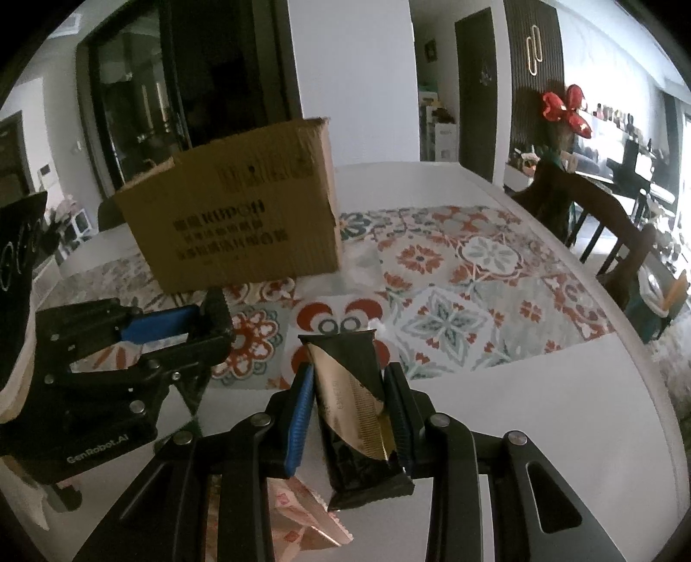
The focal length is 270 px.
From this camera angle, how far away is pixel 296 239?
0.250m

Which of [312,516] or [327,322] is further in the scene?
[327,322]

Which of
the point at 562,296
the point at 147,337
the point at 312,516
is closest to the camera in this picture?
the point at 312,516

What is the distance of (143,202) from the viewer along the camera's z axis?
19.7 cm

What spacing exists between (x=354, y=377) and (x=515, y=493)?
0.083 metres

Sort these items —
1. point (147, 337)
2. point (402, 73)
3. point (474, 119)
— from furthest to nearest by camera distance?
point (474, 119) > point (402, 73) > point (147, 337)

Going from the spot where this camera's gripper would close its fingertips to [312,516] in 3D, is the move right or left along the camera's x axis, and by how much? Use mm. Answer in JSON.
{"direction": "left", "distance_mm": 19}

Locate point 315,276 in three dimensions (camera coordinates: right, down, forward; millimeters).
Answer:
(-36, -22, 282)

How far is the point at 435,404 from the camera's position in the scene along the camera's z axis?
0.165m

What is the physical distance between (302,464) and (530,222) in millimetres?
434

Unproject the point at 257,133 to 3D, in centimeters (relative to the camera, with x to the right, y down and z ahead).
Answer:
(-7.4, -13.2, 17.6)

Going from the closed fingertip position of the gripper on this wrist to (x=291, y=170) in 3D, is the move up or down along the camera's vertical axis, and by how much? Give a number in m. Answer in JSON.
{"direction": "up", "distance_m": 0.143}

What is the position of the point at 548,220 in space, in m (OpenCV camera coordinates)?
(0.487, -0.188, 0.498)

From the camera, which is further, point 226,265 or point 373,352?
point 226,265

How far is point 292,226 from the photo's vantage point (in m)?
0.239

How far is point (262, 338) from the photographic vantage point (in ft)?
0.735

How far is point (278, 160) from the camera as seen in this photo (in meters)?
0.194

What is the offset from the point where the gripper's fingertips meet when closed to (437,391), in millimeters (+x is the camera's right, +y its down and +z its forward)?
(61, 29, 43)

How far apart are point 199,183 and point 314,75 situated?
1.249 metres

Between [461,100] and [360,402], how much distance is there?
3.682 m

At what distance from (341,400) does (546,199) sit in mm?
668

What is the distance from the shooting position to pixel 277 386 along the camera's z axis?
18.7cm

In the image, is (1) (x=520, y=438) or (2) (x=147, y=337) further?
(2) (x=147, y=337)

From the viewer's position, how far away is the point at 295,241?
25.1 cm

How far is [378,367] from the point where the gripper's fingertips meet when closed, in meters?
0.016

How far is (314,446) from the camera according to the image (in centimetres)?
15.1

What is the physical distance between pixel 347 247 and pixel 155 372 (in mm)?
261
